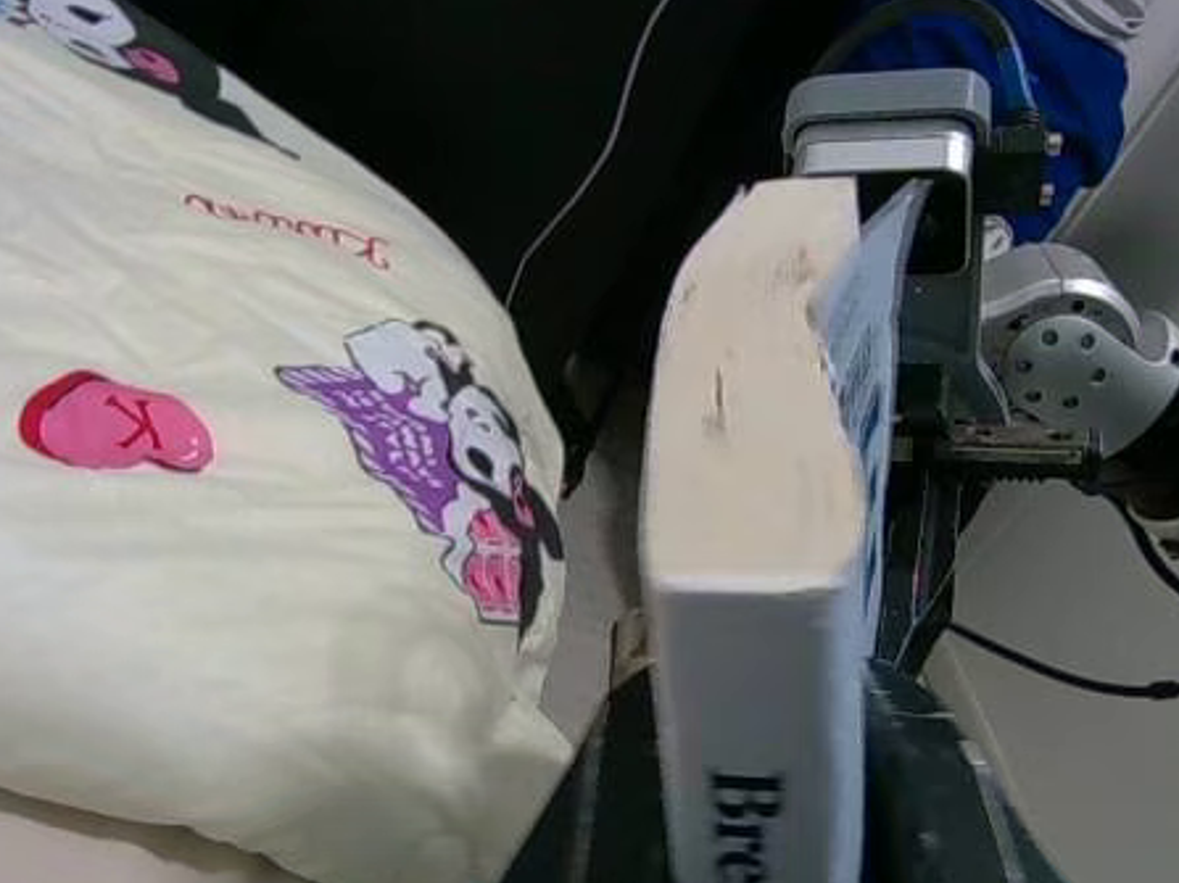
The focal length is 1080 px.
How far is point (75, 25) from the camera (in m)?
0.72
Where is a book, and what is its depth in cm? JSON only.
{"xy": [774, 370], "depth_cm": 7.6}
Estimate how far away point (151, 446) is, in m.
0.43
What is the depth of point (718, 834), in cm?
6.8
